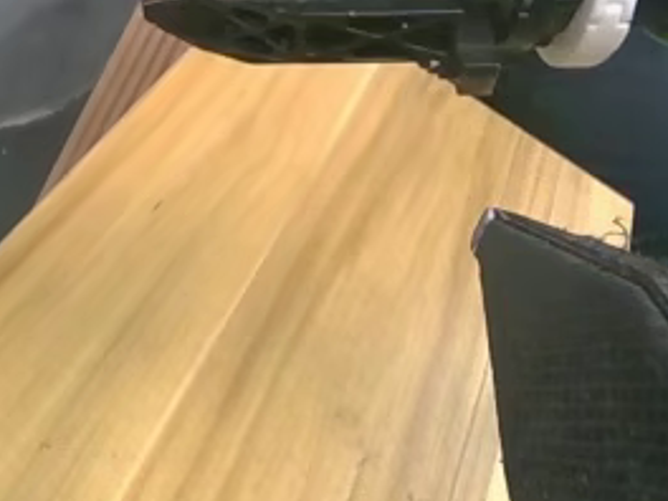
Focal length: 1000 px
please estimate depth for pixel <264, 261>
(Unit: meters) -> 0.433 m
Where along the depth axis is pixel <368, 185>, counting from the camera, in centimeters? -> 49.6 cm
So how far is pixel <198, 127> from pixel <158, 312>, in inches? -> 4.6 in
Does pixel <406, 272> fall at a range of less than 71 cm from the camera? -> yep
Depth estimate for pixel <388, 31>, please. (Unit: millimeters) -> 237 mm
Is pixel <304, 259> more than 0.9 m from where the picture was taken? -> nope
